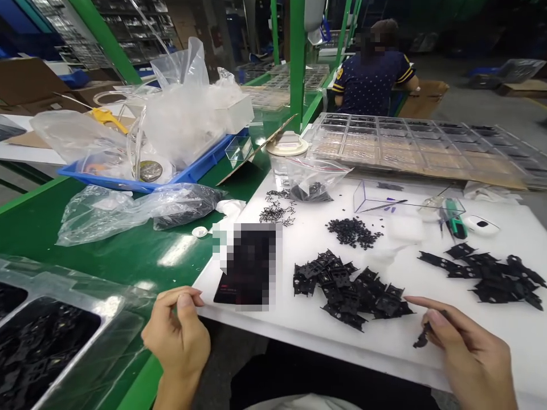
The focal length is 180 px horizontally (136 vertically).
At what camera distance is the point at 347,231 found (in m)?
0.341

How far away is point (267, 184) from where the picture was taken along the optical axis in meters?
0.491

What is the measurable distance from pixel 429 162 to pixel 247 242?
468 mm

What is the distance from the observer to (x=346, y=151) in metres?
0.447

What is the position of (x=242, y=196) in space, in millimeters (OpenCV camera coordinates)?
(-94, -35, 550)

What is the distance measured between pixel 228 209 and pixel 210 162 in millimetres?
254

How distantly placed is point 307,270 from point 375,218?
204mm

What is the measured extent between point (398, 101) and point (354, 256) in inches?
65.96

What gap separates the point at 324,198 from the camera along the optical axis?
1.261ft

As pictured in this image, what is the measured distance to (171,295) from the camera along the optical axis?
226mm

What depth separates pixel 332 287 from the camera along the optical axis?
0.878ft

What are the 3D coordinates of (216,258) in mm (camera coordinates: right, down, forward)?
(-96, 122, 316)

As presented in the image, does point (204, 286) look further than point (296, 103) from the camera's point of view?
No

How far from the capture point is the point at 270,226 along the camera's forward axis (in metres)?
0.373

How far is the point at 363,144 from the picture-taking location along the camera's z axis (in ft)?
1.554

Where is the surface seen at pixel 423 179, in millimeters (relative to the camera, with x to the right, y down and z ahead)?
(398, -92, 471)

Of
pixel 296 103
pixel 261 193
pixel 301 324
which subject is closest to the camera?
pixel 301 324

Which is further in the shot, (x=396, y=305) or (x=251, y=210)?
(x=251, y=210)

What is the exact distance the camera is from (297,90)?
0.580 meters

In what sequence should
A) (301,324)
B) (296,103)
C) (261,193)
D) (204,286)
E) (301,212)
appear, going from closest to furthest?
(301,324) → (204,286) → (301,212) → (261,193) → (296,103)

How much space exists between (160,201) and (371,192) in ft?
1.542

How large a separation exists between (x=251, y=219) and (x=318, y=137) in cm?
37.9

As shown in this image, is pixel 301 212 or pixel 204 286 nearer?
pixel 204 286
